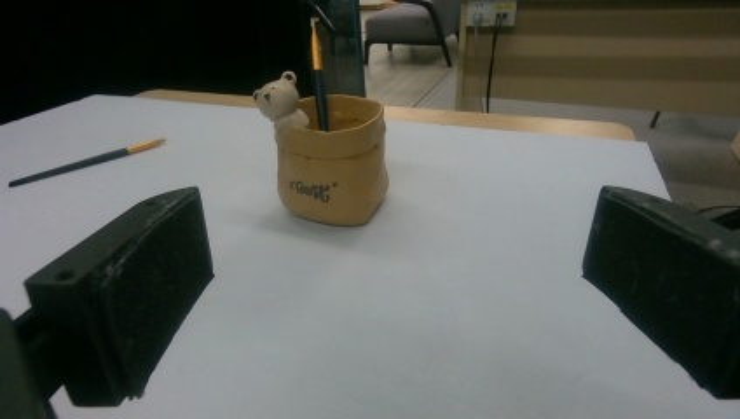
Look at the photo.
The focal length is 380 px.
> For my depth test, please say which of the tan pen holder and the pencil at (145, 145) is the farther object.
The pencil.
> Measure the width of the tan pen holder from the image. In cm, please. A rough figure will do. Write numbers in words.
Seven centimetres.
> please estimate depth for the cream bear
In cm, please. A rough figure will do. Write numbers in words.
Twenty-four centimetres.
